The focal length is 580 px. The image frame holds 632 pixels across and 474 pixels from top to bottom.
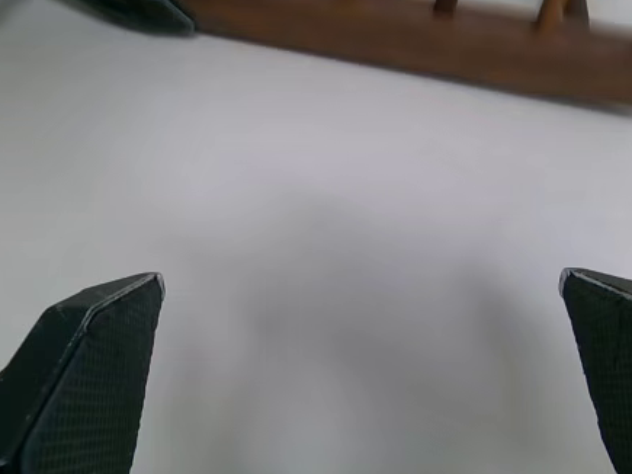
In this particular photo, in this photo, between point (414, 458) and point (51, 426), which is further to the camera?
point (414, 458)

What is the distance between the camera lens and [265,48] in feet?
0.77

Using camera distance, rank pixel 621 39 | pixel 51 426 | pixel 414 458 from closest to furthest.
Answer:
pixel 51 426, pixel 414 458, pixel 621 39

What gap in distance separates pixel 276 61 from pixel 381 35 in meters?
0.04

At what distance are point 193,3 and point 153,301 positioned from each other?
17.2cm

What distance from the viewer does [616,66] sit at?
7.82 inches

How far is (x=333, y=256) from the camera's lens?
0.17 m

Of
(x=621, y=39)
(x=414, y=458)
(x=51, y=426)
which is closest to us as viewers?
(x=51, y=426)

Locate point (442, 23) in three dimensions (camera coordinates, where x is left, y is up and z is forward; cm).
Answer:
(-4.5, 7.7, 20.9)

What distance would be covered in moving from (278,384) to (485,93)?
0.14 meters

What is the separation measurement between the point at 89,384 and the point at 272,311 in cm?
8.6

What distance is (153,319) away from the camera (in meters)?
0.10

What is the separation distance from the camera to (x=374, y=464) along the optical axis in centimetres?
13.1

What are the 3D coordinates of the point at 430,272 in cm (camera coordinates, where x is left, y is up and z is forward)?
(-3.3, -1.0, 16.3)

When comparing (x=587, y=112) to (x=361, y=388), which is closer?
(x=361, y=388)

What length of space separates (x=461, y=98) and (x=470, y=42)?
0.78 inches

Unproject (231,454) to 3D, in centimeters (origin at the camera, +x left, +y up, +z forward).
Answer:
(1.9, -5.0, 12.9)

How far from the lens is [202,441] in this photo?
0.424 feet

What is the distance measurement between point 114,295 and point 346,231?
0.10m

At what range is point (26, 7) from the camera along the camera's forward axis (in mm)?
240

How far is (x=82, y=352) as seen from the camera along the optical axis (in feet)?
0.22

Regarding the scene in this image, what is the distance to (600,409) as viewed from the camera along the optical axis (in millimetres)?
89
